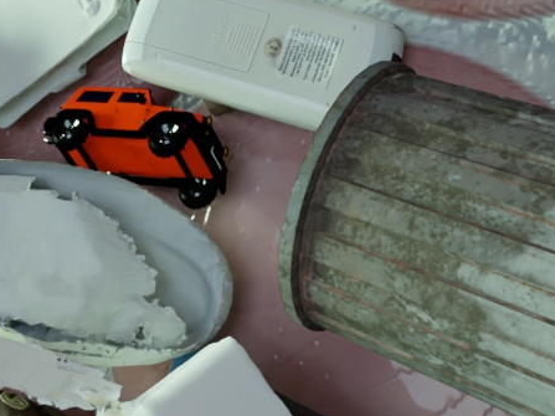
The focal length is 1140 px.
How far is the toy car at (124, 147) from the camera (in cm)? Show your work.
Endpoints: (44, 121), (225, 188)
Real size ~ 10.0 cm
Apparent size = sqrt((225 - 44)**2 + (188 - 121)**2) = 193 px
Distance from the camera = focal length * real size / apparent size = 1140 * 10.0 / 193 = 59.1 cm
